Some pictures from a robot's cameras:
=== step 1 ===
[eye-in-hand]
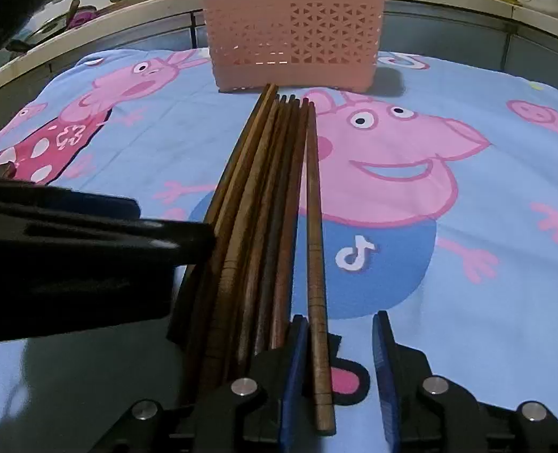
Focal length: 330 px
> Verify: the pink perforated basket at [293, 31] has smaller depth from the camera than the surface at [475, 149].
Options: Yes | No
No
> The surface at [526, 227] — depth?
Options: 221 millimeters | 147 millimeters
147 millimeters
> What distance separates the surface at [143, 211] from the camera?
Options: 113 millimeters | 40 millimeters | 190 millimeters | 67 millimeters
190 millimeters
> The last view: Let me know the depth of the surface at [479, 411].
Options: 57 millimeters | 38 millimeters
57 millimeters
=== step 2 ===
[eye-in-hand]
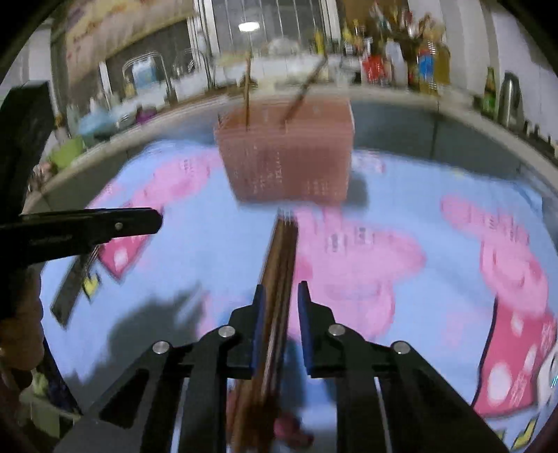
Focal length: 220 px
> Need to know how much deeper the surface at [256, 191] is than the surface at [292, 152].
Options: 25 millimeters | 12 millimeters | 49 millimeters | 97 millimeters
49 millimeters
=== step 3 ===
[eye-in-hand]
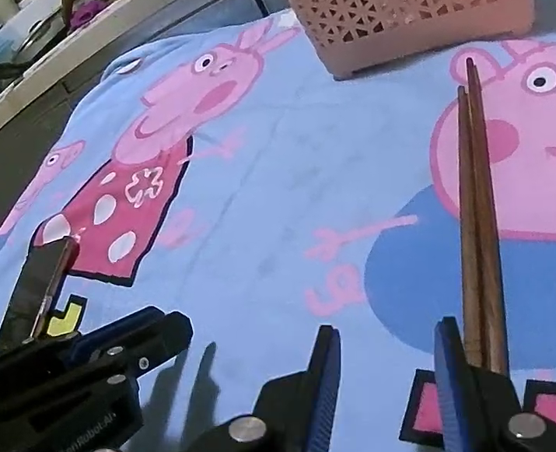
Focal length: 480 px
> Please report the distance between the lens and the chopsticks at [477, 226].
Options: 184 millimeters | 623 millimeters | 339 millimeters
184 millimeters
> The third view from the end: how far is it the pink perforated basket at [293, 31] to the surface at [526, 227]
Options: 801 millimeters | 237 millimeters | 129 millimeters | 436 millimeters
237 millimeters
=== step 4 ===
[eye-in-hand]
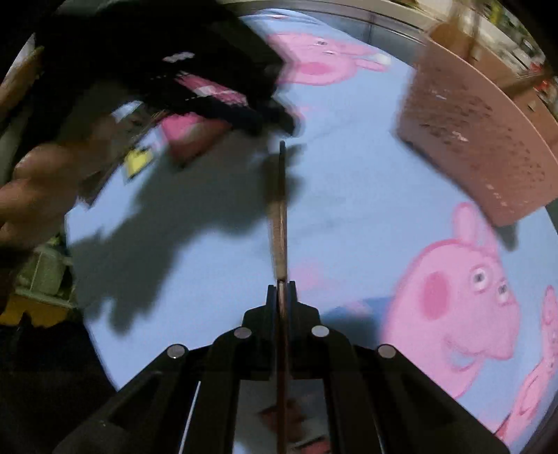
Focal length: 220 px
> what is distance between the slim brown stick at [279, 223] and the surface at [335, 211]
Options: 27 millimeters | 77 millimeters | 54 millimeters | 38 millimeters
38 millimeters
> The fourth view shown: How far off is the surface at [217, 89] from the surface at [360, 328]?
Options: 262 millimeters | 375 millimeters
262 millimeters
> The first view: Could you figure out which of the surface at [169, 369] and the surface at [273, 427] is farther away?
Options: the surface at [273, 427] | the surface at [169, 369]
the surface at [169, 369]
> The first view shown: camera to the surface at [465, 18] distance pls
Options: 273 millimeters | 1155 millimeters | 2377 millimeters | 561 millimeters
561 millimeters
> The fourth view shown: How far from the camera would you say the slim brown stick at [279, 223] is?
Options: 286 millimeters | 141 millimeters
141 millimeters
